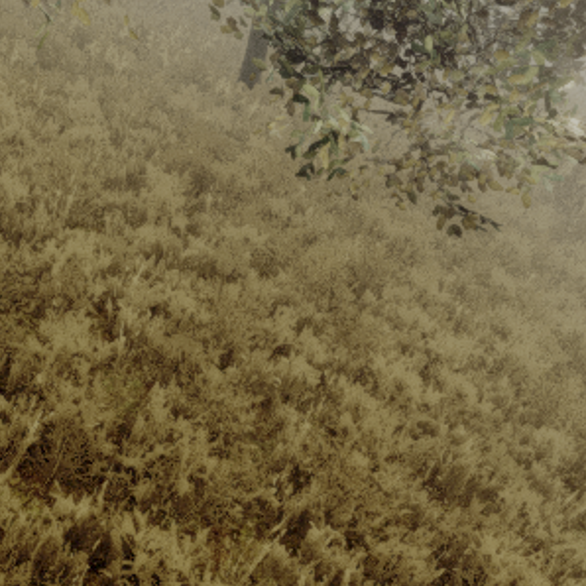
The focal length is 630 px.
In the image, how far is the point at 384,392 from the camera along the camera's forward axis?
17.5 feet

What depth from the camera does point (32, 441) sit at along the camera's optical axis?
350 cm

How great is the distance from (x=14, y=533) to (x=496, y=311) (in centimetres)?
644

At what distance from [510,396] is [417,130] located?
279 centimetres

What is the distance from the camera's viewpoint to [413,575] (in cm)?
405

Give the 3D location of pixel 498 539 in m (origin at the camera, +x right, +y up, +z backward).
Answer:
(1.37, -1.67, -4.16)

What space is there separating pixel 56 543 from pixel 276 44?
582 centimetres

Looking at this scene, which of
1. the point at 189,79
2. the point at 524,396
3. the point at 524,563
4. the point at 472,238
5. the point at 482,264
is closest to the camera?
the point at 524,563

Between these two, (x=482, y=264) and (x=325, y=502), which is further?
(x=482, y=264)

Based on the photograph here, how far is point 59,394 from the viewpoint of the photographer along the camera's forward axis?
3.88 metres

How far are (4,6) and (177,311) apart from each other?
8067 mm

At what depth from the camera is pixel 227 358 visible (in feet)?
17.5

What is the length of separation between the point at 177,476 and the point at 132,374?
129 centimetres

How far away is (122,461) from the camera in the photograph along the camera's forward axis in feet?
12.6

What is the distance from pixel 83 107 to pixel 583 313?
7.17 metres

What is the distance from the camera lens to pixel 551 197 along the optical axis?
14640 mm

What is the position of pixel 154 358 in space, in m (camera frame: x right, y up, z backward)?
(-1.08, -0.53, -4.78)

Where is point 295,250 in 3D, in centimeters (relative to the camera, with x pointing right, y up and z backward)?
(1, 43, -704)

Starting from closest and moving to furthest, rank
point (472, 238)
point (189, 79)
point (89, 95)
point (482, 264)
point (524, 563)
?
point (524, 563), point (89, 95), point (482, 264), point (472, 238), point (189, 79)

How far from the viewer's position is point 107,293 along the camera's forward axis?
17.8 ft

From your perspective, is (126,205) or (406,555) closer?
(406,555)

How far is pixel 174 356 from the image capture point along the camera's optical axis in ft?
14.9

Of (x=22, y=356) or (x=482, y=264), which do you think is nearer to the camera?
(x=22, y=356)
